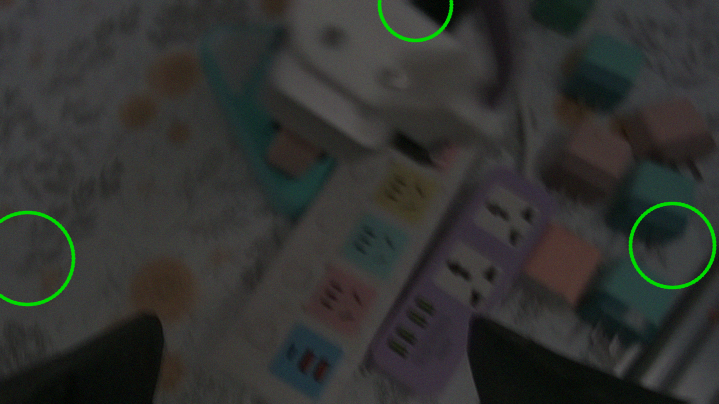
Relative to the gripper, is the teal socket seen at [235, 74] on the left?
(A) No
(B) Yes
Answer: B
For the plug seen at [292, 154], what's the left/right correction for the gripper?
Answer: left by 1.3 centimeters
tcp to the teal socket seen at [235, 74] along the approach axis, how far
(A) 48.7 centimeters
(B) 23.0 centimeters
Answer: B
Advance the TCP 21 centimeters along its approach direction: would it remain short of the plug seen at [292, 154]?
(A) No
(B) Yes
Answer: A
